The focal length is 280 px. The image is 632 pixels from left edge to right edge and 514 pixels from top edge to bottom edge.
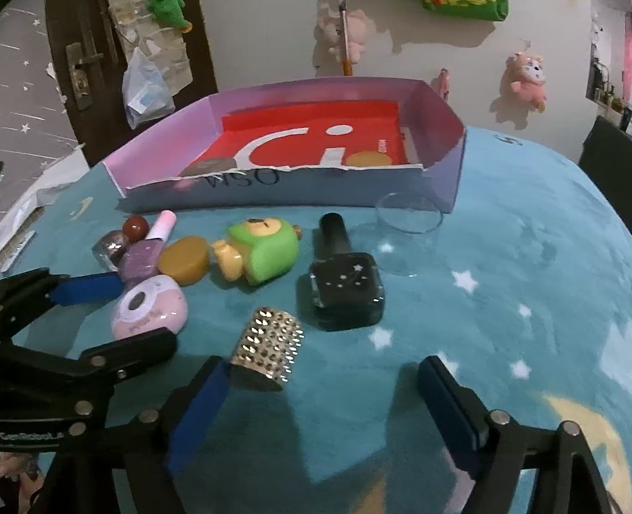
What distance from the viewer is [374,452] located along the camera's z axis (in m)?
0.090

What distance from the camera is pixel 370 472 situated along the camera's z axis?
84 millimetres

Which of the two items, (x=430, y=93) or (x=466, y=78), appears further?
(x=466, y=78)

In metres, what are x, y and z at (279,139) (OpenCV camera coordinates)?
(-0.046, -0.150, 0.334)

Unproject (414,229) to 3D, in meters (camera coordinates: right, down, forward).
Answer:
(0.054, -0.016, 0.147)

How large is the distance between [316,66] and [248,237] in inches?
47.97

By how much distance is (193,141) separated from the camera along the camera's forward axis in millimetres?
340

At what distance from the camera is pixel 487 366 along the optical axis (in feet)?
0.354

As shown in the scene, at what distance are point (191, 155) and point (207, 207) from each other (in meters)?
0.155

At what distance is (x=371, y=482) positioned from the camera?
8.1 centimetres

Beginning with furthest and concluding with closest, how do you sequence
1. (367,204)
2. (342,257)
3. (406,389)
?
(367,204) > (342,257) > (406,389)

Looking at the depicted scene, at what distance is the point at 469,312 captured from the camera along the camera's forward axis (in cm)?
13.2

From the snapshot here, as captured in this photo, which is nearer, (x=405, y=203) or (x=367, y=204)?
(x=405, y=203)

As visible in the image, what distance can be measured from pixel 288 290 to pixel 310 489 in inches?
4.14

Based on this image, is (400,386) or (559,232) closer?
(400,386)

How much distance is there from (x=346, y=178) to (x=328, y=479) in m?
0.171

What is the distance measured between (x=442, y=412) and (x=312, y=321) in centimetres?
8.0

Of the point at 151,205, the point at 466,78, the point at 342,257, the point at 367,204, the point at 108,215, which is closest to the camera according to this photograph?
the point at 342,257

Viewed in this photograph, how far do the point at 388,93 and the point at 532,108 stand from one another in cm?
105.1

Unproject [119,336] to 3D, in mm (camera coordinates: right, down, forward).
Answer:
(-108, 40, 121)

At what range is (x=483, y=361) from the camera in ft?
0.362

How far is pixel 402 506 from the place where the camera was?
2.79 inches

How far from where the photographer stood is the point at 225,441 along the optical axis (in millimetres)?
99
